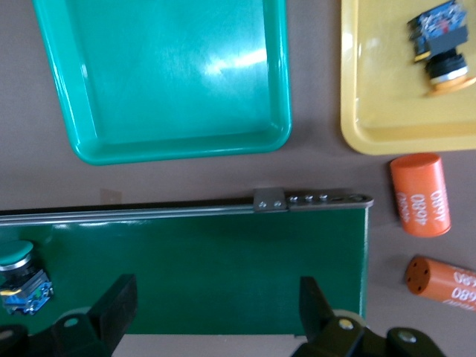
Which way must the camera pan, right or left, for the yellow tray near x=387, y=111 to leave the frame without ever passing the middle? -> left
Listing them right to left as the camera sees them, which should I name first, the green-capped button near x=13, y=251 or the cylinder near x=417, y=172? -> the cylinder
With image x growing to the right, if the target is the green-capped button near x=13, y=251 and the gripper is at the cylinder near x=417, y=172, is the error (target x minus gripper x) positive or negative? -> negative
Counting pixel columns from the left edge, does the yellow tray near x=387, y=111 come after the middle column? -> yes
